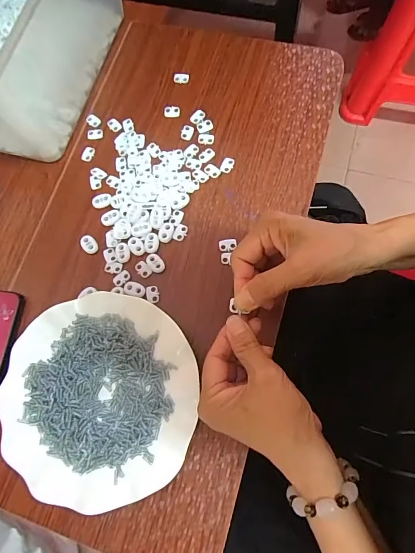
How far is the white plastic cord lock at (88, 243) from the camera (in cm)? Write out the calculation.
Opposite edges: (89, 235), (89, 254)
Physical size ≈ 2.1 cm
Size in pixels = 254 - 235 = 19 px
Focal length ≈ 350 px
Distance = focal length · physical size / size in pixels = 350 · 2.1 / 19 = 38.7 cm
